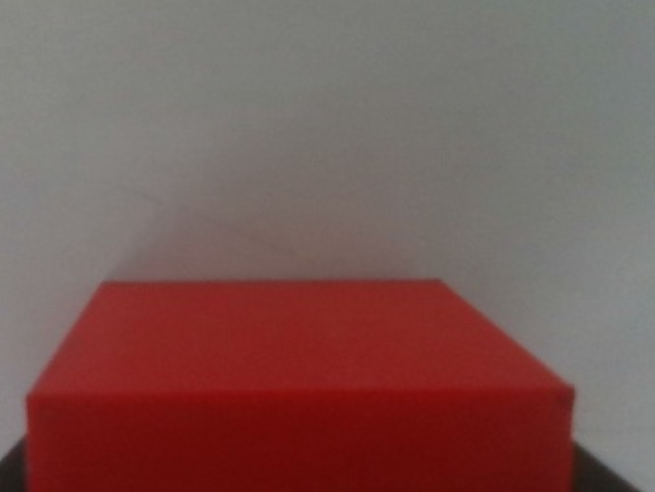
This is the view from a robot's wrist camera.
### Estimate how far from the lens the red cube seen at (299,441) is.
approx. 8.5 cm

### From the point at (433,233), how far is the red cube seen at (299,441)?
approx. 6.1 cm

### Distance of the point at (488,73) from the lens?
approx. 13.8 cm

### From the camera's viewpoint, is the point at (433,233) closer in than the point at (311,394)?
no

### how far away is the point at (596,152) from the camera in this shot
approx. 14.3 cm

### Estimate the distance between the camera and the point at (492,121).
approx. 13.9 cm

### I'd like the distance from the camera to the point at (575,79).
approx. 14.1 cm

